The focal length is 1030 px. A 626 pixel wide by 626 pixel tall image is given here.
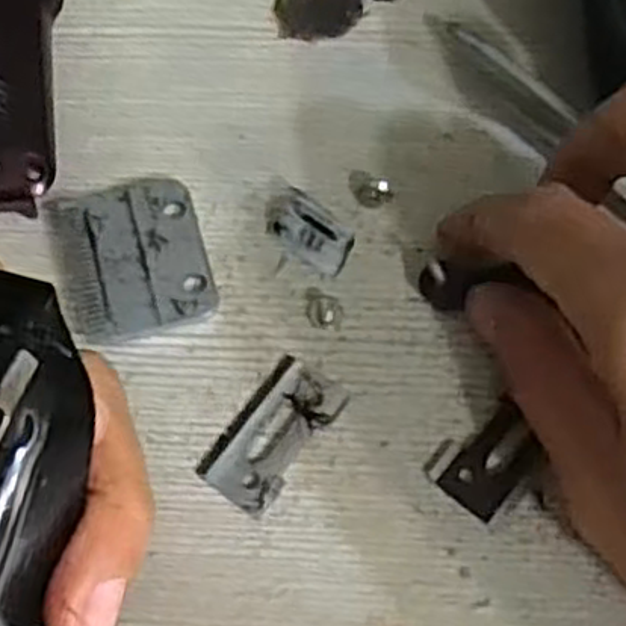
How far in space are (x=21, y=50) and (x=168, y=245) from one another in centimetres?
7.5

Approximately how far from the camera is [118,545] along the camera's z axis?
190 millimetres

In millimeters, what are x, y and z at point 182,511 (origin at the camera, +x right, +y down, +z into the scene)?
(-33, 50, 261)

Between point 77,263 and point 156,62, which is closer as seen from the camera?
point 77,263

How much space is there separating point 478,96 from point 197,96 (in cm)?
8.5

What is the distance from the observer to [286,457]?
266 mm

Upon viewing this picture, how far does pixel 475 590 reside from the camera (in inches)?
9.99

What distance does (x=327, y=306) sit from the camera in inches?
11.15

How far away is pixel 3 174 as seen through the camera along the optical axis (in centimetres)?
28.7

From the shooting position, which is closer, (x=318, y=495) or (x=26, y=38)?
(x=318, y=495)

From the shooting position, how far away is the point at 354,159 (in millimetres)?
302

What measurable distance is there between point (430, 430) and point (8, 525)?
0.124 meters

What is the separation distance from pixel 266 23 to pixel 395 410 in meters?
0.132

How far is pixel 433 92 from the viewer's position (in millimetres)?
311

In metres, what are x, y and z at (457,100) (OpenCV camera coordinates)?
(0.043, -0.064, 0.310)

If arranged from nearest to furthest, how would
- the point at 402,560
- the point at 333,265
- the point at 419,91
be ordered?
the point at 402,560 → the point at 333,265 → the point at 419,91

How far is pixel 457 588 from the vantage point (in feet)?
0.833

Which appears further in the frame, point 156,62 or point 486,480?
point 156,62

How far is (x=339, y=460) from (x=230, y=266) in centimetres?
6.2

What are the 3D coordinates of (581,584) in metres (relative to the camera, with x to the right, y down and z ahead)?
(0.064, 0.064, 0.254)

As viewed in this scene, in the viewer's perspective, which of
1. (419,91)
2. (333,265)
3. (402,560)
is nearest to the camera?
(402,560)

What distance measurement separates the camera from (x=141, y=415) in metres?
0.270

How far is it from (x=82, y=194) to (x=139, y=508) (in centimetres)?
12.7
